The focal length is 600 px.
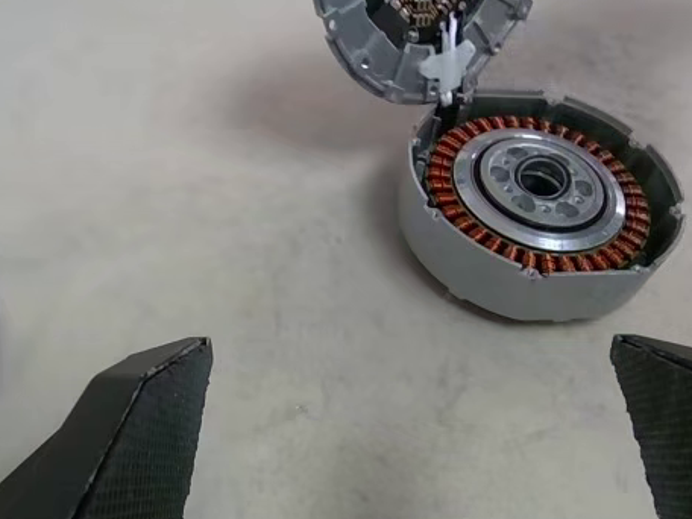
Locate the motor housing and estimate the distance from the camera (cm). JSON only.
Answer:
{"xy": [544, 217], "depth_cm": 19.6}

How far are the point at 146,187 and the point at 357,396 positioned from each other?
0.111 m

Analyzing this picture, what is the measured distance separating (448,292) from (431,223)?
29mm

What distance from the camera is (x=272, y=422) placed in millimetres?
167

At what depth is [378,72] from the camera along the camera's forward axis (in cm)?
20.1

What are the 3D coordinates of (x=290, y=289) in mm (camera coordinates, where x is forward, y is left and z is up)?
(198, 18, -10)

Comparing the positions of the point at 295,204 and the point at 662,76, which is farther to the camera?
the point at 662,76

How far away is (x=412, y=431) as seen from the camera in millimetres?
170

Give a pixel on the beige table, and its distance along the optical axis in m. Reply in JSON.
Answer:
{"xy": [239, 389], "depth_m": 0.173}

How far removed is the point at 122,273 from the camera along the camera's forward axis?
0.195 m

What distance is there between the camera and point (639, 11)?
13.35 inches

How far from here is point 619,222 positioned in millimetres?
199

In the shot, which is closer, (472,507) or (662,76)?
(472,507)

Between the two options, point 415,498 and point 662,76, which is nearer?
point 415,498

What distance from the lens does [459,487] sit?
161 millimetres

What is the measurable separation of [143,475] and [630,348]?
7.5 cm

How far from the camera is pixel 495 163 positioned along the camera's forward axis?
0.685ft

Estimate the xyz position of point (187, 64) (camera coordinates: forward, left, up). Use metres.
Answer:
(0.270, 0.070, 0.086)

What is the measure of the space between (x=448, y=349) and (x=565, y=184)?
72 mm
